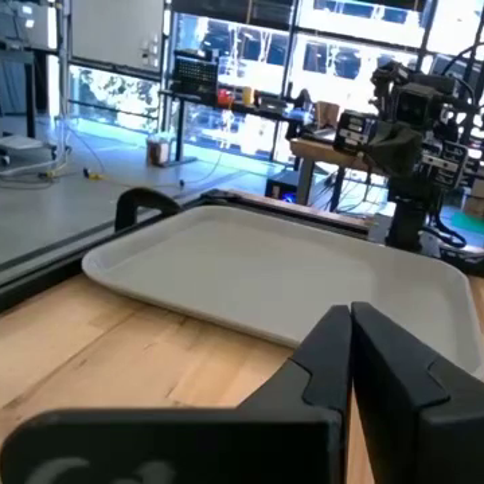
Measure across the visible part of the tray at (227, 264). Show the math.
Real size ~ 45.7 cm
Opposite edges: (119, 239), (480, 333)
Apparent size = sqrt((480 - 119)**2 + (333 - 239)**2) = 373 px
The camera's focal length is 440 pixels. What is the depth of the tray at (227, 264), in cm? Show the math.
Distance from the camera = focal length * real size / apparent size = 440 * 45.7 / 373 = 53.9 cm
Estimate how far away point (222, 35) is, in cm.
403.0
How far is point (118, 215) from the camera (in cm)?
68.5
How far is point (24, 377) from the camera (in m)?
0.327
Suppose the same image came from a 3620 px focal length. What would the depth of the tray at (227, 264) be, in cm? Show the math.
Distance from the camera = focal length * real size / apparent size = 3620 * 45.7 / 373 = 443.5 cm
